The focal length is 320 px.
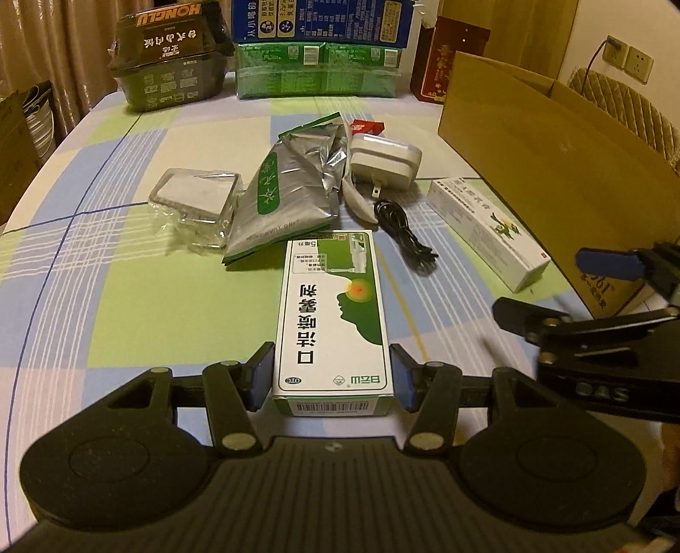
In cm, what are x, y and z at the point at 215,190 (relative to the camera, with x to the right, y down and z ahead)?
(-9.8, -6.7, 23.2)

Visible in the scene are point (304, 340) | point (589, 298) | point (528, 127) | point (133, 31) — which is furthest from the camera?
point (133, 31)

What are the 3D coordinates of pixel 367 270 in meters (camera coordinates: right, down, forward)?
(0.015, -0.004, 0.174)

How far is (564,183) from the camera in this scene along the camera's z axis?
22.5 centimetres

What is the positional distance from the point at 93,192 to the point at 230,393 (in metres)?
0.322

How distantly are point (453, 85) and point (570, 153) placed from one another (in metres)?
0.194

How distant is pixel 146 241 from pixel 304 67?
1.150 ft

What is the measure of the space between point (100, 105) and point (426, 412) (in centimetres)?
70.3

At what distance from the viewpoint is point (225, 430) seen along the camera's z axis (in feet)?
0.208

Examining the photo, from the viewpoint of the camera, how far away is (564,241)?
0.785 feet

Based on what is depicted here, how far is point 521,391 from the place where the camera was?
0.077 metres

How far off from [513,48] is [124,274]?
3.175ft

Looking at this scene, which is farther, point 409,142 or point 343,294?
point 409,142

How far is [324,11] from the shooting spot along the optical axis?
1.138 ft

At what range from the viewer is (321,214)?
0.702 feet

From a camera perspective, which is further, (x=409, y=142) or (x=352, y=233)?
(x=409, y=142)

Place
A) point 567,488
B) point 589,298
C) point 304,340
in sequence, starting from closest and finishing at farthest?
point 567,488
point 304,340
point 589,298

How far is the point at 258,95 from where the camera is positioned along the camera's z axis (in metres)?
0.425

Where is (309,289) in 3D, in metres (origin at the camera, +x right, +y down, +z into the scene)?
(-0.016, 0.007, 0.166)

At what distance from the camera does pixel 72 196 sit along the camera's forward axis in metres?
0.256

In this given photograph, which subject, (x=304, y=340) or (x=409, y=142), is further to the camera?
(x=409, y=142)

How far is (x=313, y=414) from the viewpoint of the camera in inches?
5.81

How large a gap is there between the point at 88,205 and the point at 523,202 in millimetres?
445
